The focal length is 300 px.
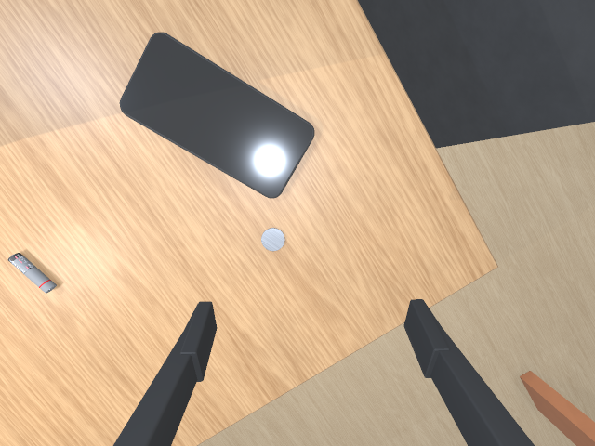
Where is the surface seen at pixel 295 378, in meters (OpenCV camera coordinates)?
(-0.002, 0.163, 0.318)

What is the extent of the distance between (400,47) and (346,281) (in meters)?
0.870

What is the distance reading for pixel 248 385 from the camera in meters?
0.317

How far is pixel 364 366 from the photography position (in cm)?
120.0

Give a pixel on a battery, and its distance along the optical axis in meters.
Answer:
(32, 272), 0.279 meters

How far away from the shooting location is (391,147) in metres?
0.283

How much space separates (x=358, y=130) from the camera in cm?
28.0

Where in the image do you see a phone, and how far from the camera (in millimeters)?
(216, 116), 265 millimeters

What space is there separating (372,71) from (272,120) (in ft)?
0.327

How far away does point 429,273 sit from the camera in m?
0.305

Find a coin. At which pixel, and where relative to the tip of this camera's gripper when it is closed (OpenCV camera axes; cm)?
[272, 239], offset (-3.1, -3.2, 13.1)

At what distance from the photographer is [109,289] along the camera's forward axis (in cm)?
29.5

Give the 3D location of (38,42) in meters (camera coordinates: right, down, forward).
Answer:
(-0.219, -0.153, 0.258)

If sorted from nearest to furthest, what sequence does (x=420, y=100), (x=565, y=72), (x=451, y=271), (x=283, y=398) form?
(x=451, y=271), (x=565, y=72), (x=420, y=100), (x=283, y=398)

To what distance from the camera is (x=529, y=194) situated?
111.4 cm

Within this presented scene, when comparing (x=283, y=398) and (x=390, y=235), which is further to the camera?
(x=283, y=398)

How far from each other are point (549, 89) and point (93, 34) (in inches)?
27.56

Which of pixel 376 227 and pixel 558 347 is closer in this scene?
pixel 376 227

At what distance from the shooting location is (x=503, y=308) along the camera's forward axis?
118.4cm

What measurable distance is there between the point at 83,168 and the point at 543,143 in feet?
4.478
